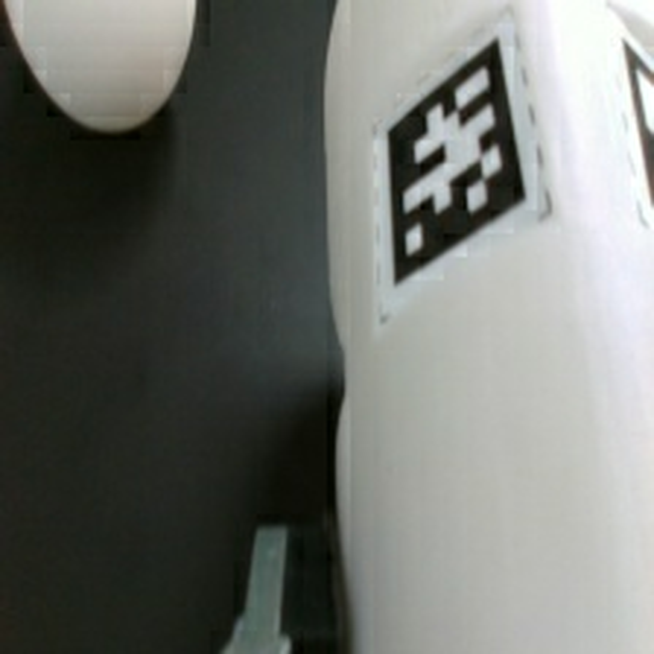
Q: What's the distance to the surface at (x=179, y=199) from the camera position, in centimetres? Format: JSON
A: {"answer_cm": 16.9}
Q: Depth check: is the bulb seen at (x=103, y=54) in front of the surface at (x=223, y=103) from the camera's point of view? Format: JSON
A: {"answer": true}
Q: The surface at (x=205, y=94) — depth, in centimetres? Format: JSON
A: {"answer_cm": 19.0}
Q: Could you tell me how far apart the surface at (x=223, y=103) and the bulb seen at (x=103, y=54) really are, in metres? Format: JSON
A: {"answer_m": 0.057}
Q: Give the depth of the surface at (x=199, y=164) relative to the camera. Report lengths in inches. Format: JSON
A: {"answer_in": 6.9}
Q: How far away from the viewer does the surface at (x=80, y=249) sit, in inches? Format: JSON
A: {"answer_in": 6.0}
